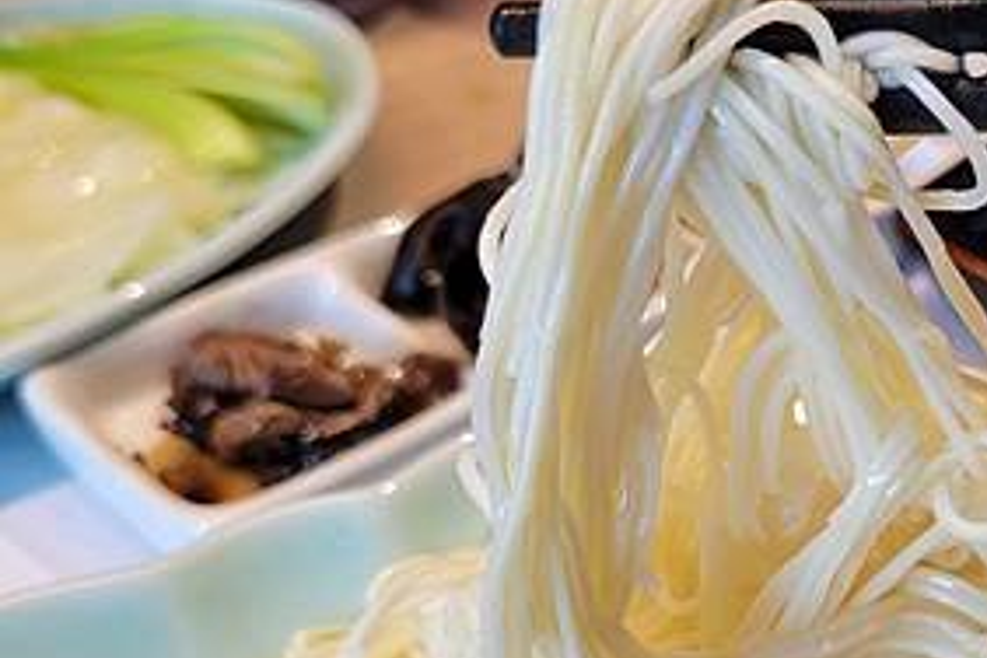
> What is the real-world size of the dark pickled mushroom at column 281, row 407 at its longest?
[1] 6.0 cm
[2] 22.3 cm
[3] 42.8 cm
[4] 11.6 cm
1
